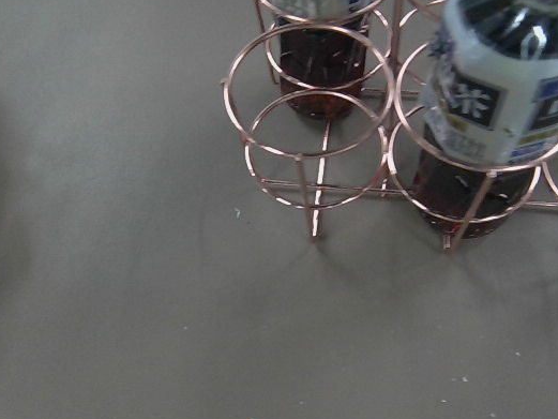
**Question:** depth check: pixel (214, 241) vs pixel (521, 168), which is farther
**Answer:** pixel (214, 241)

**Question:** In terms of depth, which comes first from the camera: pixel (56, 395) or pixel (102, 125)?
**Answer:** pixel (56, 395)

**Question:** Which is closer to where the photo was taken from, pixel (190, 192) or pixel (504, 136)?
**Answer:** pixel (504, 136)

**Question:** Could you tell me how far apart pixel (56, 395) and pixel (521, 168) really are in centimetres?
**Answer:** 30

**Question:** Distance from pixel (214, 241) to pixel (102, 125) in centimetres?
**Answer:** 14

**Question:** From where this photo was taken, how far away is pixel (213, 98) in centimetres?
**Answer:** 41

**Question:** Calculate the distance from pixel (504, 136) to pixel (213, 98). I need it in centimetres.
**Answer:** 26

